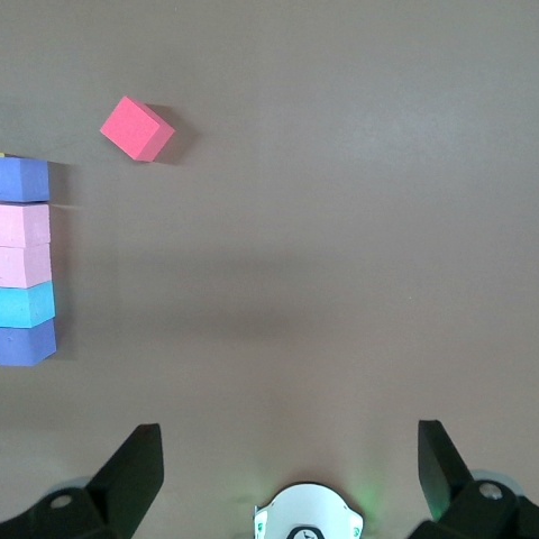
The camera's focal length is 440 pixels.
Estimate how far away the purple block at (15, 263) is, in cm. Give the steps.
Real span: about 5.6 cm
Opposite edges: (15, 248), (17, 286)
Span in pixels = sqrt((17 - 15)^2 + (286 - 248)^2) = 38 px
Distance from the camera = focal length * real span / span in pixels = 440 * 5.6 / 38 = 64.8 cm
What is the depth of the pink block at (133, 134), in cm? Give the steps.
Real span: about 6.4 cm
Opposite edges: (122, 148), (152, 112)
Span in pixels = sqrt((152 - 122)^2 + (148 - 112)^2) = 47 px
Distance from the camera = focal length * real span / span in pixels = 440 * 6.4 / 47 = 59.9 cm
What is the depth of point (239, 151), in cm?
64.1
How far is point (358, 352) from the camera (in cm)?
70.1
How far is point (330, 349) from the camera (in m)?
0.702
